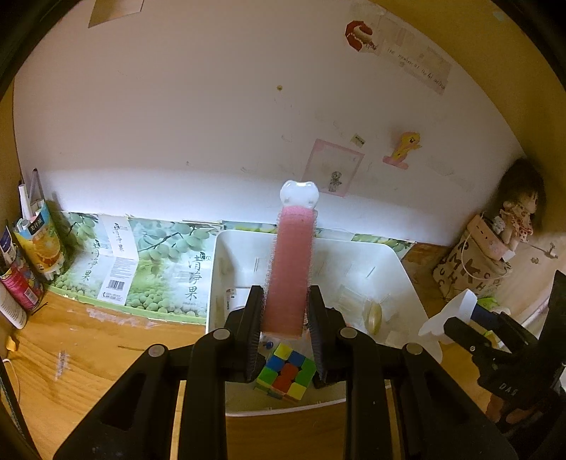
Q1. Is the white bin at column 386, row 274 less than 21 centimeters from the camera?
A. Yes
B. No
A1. B.

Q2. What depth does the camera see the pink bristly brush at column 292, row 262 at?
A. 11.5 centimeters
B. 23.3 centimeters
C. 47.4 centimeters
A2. A.

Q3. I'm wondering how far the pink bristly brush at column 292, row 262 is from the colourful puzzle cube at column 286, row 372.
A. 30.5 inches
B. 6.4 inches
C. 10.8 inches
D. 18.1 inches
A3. B.

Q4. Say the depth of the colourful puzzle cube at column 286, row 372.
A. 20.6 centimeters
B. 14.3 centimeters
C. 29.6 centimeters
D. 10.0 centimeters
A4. A.

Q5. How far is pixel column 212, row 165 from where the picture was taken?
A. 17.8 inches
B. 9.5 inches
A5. B.

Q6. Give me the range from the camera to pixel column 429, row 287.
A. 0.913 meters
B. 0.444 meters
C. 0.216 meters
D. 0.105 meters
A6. B.

